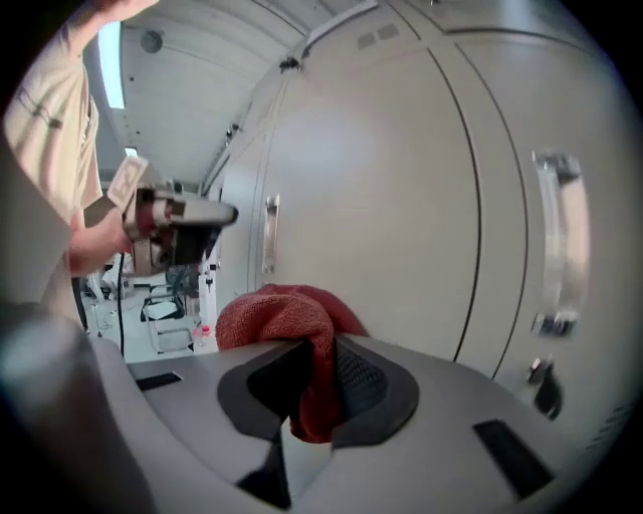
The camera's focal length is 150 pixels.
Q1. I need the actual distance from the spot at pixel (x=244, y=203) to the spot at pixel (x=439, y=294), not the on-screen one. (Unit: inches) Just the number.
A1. 13.3

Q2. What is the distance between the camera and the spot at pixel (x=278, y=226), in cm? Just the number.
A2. 19.7

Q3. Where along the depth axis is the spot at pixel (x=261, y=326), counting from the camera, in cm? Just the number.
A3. 9.6

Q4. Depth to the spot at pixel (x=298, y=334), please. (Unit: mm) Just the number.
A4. 93

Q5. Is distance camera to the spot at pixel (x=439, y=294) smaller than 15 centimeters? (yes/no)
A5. Yes.

